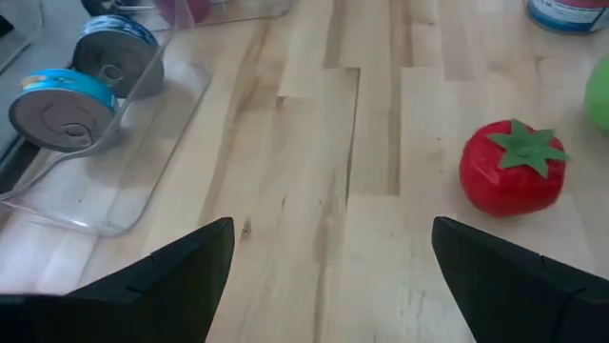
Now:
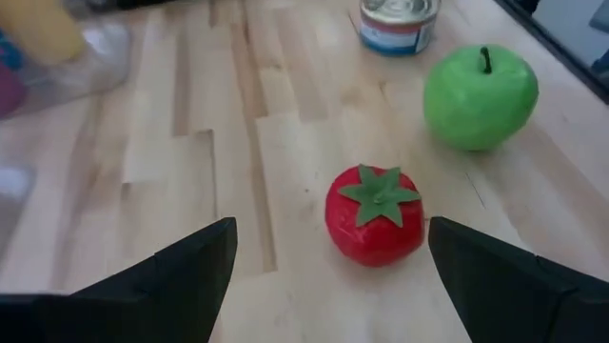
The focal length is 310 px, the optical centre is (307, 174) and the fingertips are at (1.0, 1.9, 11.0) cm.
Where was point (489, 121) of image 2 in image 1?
out of view
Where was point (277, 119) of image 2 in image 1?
[421, 72]
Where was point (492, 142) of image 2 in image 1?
out of view
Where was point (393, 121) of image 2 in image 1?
[542, 96]
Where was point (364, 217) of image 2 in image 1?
[507, 163]
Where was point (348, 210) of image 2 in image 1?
[491, 153]
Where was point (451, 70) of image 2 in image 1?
out of view
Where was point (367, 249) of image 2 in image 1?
[501, 192]
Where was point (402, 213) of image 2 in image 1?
[548, 168]
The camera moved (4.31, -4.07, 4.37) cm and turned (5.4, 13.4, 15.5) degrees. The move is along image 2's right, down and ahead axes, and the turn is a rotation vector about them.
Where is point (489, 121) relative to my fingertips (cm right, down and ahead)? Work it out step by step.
Match in image 1: out of view, so can't triangulate
Estimated depth ≈ 21.9 cm
Right of the camera ≈ 13.1 cm
Down from the camera ≈ -3.8 cm
Offset = (right, down, depth) − fingertips = (13.1, -3.8, 21.9) − (1.0, 1.9, 11.0) = (12.1, -5.7, 10.9) cm
If I closed now, would that point be between the fingertips? no
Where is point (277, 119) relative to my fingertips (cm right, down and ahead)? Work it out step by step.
Match in image 1: (421, 72)
Lens distortion: small
Corrected for the turn = (421, 72) rotated by (-5.4, -13.4, -15.5) degrees = (318, 92)
Shift in x = 318 − 277 = 41 px
Pixels from centre = 318 − 307 = 11 px
Depth = (focal length × move right − pixels from centre × move ahead) ÷ shift = (310 × 4.31 − 11 × 4.37) ÷ 41 = (1336.1 − 48.07) ÷ 41 = 1288.03 ÷ 41 = 31.4 cm
Right of the camera = (x − centre x) × depth ÷ focal length = (277 − 307) × 31.4 ÷ 310 = -3.0 cm
Down from the camera = (y − centre y) × depth ÷ focal length = (119 − 174) × 31.4 ÷ 310 = -5.6 cm
Offset = (right, down, depth) − fingertips = (-3.0, -5.6, 31.4) − (1.0, 1.9, 11.0) = (-4.0, -7.5, 20.4) cm
If I closed now, would that point be between the fingertips? no
